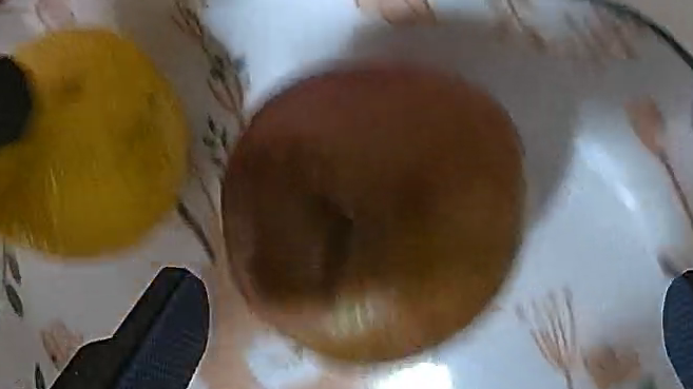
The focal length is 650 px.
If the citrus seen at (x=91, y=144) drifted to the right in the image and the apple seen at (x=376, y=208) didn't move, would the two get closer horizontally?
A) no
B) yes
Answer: B
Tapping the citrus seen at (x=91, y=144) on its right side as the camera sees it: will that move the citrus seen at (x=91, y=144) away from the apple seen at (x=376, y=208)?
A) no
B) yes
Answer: B
